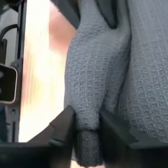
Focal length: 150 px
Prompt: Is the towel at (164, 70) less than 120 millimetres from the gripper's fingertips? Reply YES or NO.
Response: YES.

